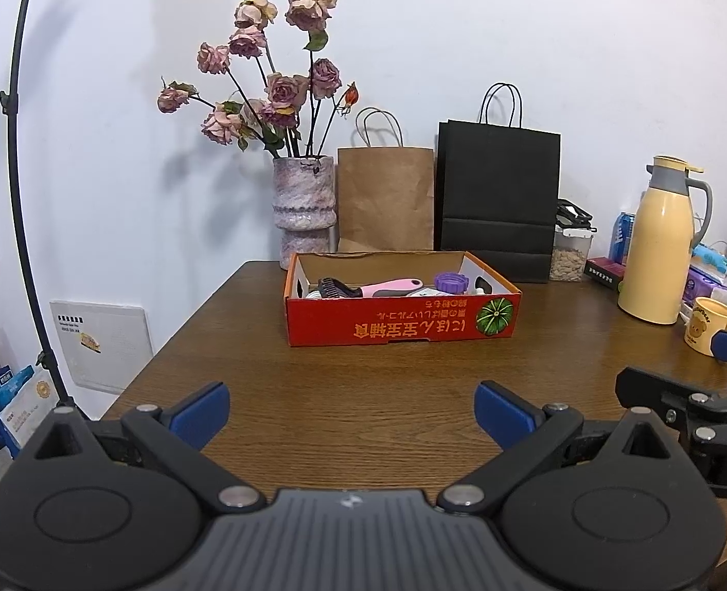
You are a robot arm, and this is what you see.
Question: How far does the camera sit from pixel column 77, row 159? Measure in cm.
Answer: 81.5 cm

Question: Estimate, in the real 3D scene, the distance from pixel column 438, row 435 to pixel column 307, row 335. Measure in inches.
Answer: 8.8 in

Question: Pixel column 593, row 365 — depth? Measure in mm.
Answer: 463 mm

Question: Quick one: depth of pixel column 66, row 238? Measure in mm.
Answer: 901 mm

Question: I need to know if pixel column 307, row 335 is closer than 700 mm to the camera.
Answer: yes

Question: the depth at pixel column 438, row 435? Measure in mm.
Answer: 351 mm

